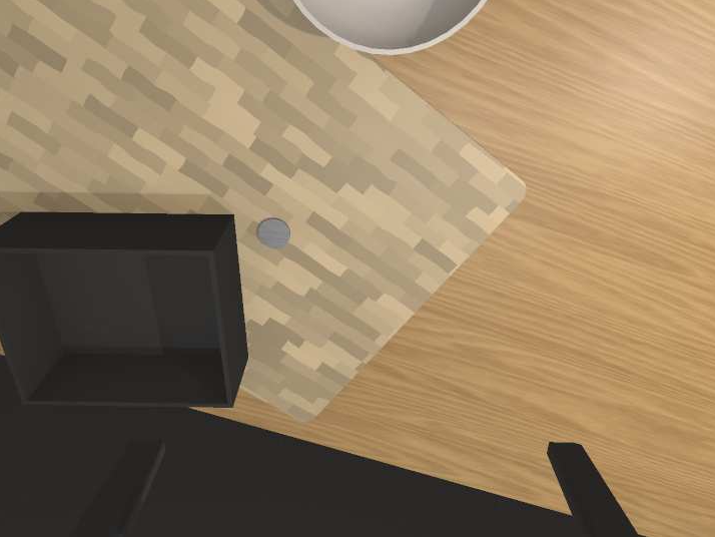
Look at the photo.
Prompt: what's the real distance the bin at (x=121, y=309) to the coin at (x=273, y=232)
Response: That's roughly 14.9 cm.

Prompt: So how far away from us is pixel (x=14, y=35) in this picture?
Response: Approximately 35.8 cm.

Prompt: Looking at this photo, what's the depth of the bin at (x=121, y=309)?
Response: The bin at (x=121, y=309) sits about 45.2 cm away.

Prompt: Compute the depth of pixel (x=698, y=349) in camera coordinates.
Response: It's 47.0 cm away.

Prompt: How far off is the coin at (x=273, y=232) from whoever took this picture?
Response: Its depth is about 42.0 cm.

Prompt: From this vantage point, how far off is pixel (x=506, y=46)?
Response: Its depth is about 35.9 cm.

